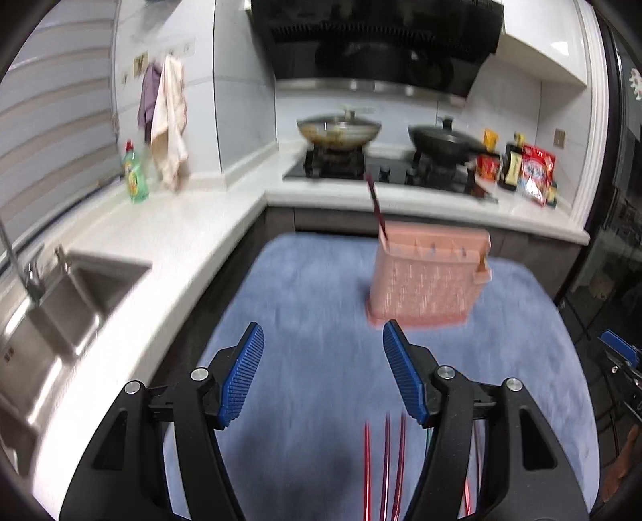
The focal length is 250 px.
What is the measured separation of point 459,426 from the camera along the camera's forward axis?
0.048 m

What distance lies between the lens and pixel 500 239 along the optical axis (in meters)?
0.675

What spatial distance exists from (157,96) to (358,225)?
2.453ft

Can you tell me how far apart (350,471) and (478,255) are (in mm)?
356

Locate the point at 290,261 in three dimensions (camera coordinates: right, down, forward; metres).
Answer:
(-0.063, 0.004, 0.501)

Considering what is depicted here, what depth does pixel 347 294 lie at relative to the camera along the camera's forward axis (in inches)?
16.79

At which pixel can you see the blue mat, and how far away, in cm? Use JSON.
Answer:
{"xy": [313, 305], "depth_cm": 40.5}

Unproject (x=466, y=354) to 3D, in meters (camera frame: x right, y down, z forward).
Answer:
(0.226, 0.148, 0.317)

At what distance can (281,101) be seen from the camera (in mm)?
1013

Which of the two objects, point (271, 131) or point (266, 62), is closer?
point (266, 62)

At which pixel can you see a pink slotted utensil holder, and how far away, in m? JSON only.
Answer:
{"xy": [427, 277], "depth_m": 0.304}

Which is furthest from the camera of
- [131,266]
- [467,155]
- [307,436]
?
[467,155]

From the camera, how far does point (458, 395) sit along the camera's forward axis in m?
0.060

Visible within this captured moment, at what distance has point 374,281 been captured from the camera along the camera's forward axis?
13.72 inches

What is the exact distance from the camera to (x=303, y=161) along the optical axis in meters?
0.931

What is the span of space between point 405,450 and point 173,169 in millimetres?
845

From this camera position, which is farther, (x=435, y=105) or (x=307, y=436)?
(x=435, y=105)

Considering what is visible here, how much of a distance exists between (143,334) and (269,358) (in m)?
0.184

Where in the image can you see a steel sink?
(60, 313)

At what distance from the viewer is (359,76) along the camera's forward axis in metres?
0.841
